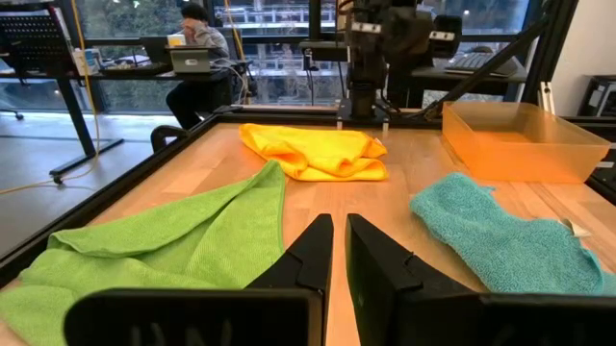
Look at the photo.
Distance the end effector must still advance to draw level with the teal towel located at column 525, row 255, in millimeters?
That'd be 158 mm.
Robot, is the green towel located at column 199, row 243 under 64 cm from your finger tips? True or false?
true
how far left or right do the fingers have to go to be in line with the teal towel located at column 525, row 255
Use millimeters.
Close to 196 mm right.
